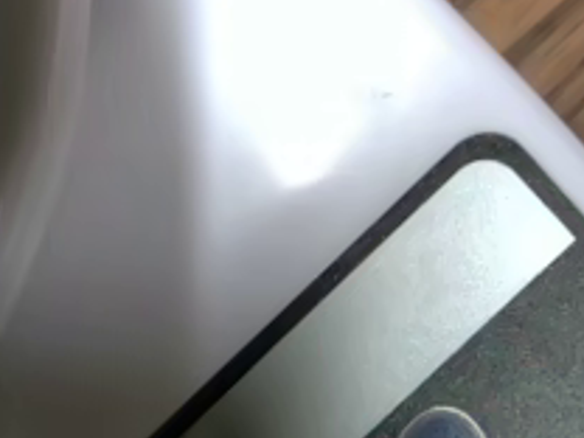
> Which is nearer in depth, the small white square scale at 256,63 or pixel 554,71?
The small white square scale at 256,63.
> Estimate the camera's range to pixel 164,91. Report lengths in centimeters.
9.3 centimeters.
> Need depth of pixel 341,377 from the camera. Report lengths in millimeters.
93 millimeters.
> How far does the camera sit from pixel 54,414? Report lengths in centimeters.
9.2 centimeters.
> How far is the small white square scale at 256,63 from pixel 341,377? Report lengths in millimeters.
33 millimeters.
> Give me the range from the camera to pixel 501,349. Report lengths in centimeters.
9.4 centimeters.
